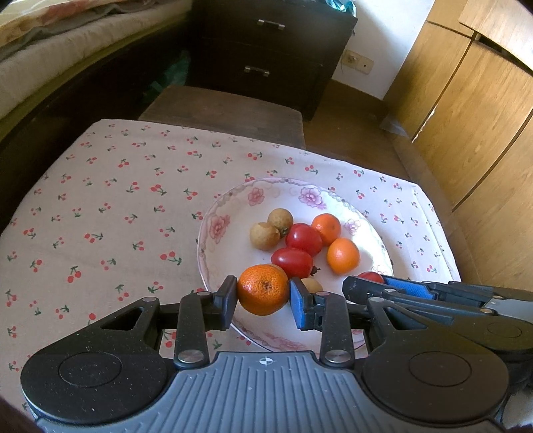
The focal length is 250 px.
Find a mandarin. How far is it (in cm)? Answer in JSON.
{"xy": [263, 289], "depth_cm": 14.0}
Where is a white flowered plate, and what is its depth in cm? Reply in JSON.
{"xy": [213, 240], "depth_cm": 20.6}
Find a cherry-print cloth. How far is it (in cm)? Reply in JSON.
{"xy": [110, 213], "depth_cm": 21.6}
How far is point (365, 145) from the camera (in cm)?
101.9
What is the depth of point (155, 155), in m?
0.285
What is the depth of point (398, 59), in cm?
97.8
